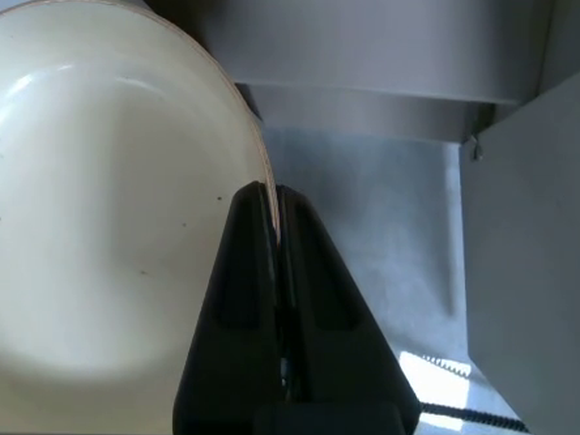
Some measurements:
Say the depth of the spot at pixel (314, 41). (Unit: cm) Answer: about 58.7 centimetres
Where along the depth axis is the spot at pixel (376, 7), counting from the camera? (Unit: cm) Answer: about 57.5 centimetres
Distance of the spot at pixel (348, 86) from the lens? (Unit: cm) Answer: about 58.3 centimetres
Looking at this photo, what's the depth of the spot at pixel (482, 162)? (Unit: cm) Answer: about 59.2 centimetres
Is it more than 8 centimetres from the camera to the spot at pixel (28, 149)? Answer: yes
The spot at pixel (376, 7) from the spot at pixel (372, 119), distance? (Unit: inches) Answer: about 5.7 inches
